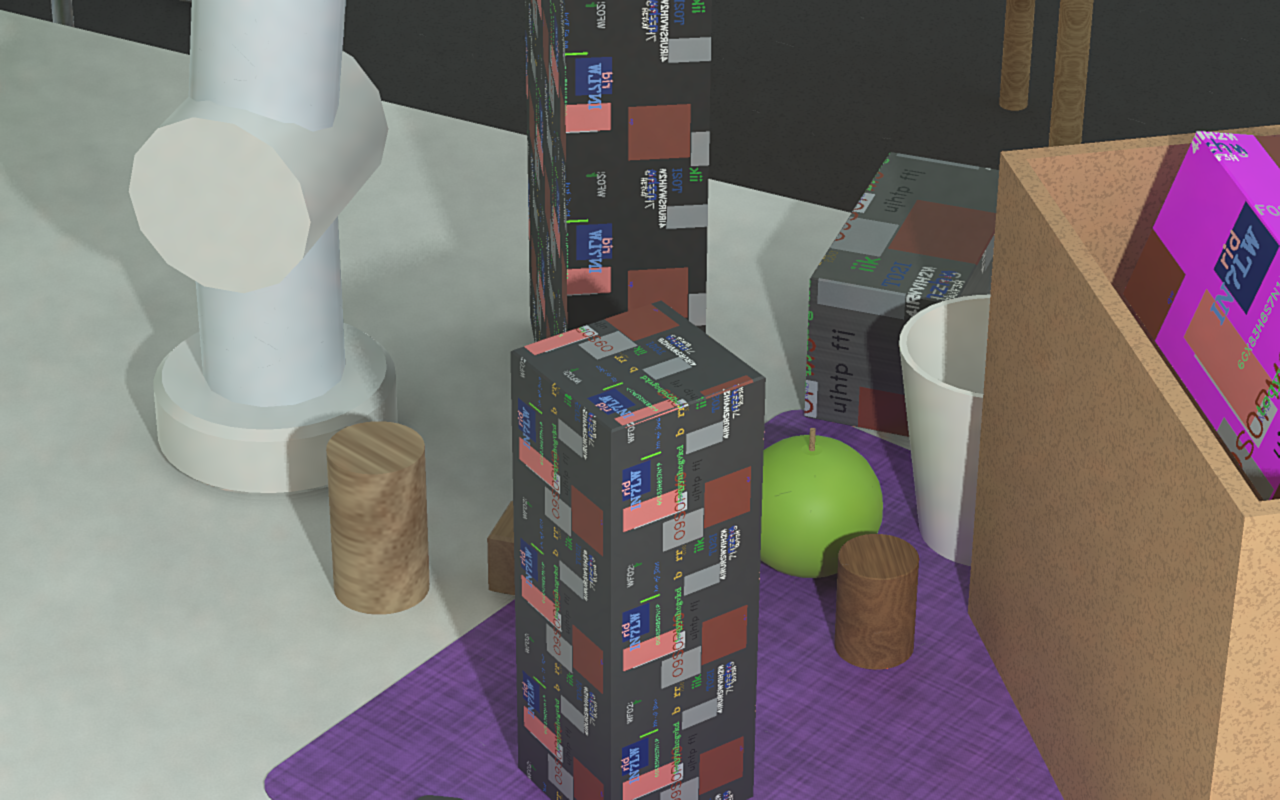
Along the viewing direction, how far away is the box at 637,560?
A) 0.41 m
B) 0.24 m
C) 0.69 m
D) 1.17 m

D

Along the viewing direction, how far away is the cylinder at 378,517?
A) 1.35 m
B) 0.72 m

A

Along the viewing direction, how far away is the point at 619,790?
A) 0.73 m
B) 1.22 m

B

Along the viewing direction, how far away is the point at 591,257?
A) 2.66 m
B) 1.35 m
C) 5.23 m
D) 10.29 m

B

Along the viewing direction, how far away is the point at 987,152?
A) 3.16 m
B) 6.06 m

A

Along the viewing direction, how far away is the point at 145,475?
A) 0.91 m
B) 0.56 m
C) 1.47 m

C

